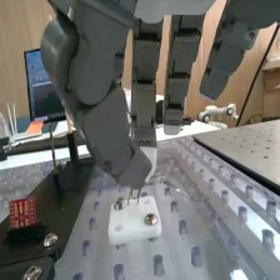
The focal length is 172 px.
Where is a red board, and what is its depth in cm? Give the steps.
Location: (23, 213)
Endpoints: (10, 213), (35, 213)
Span in pixels = 35 - 10 = 25 px
True span ~ 1.9 cm
Depth = focal length * true span / span in pixels = 172 * 1.9 / 25 = 13.1 cm
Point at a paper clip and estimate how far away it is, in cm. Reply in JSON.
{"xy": [134, 195], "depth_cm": 16.8}
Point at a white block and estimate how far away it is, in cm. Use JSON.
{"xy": [134, 226], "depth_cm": 12.7}
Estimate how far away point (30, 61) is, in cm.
95.9
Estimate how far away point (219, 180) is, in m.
0.18
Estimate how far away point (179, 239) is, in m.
0.12
